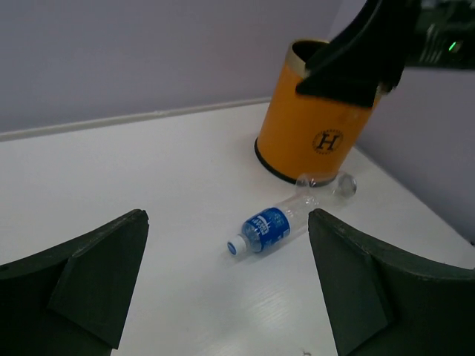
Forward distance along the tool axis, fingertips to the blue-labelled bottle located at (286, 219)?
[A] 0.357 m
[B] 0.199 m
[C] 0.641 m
[B]
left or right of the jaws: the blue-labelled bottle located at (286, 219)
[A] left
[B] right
[B]
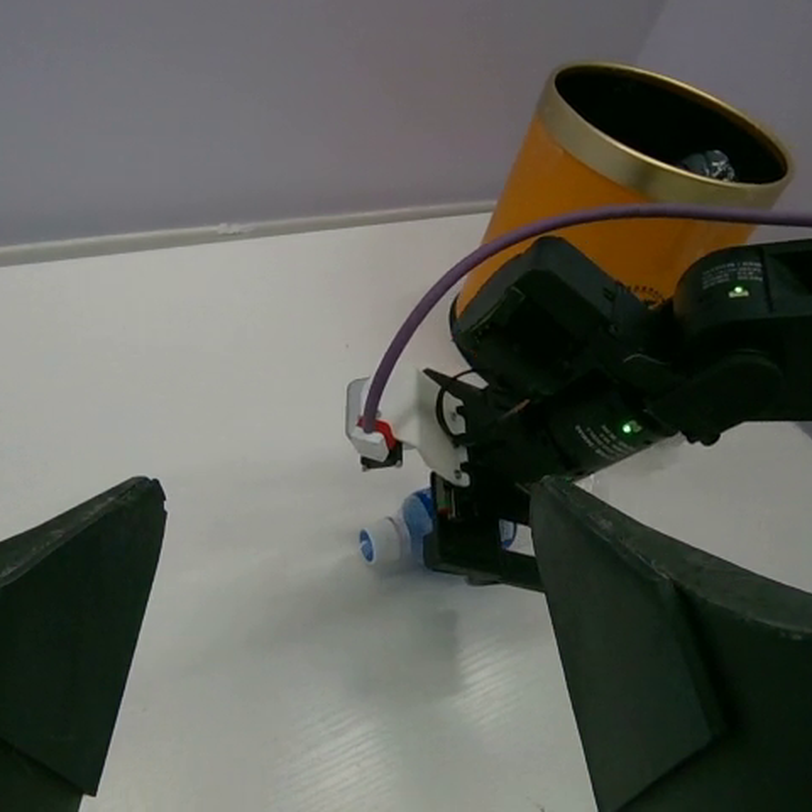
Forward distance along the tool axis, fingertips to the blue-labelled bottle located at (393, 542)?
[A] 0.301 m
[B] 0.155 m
[B]
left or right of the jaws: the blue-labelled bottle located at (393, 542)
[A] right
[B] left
[A]
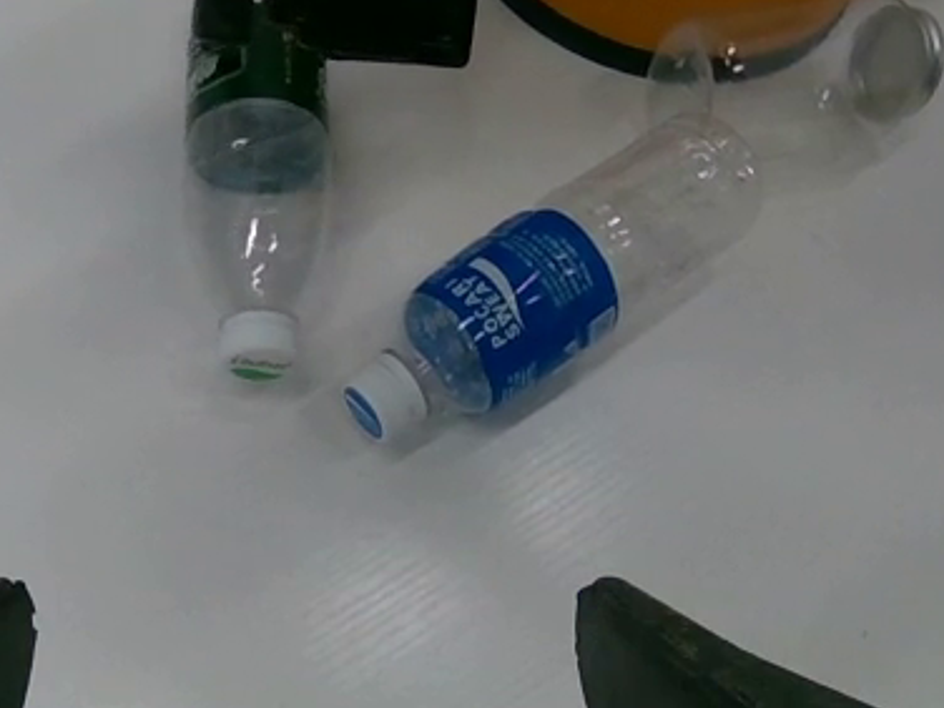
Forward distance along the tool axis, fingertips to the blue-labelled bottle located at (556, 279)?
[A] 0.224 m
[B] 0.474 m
[A]
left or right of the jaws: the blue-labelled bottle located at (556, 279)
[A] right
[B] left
[A]
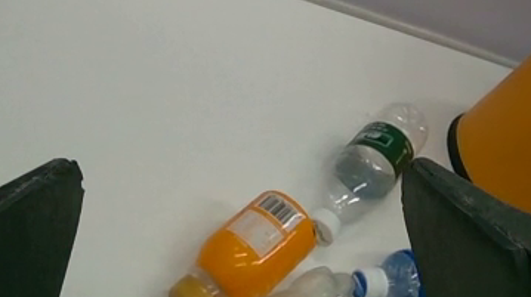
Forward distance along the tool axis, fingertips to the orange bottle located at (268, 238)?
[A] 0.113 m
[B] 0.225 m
[A]
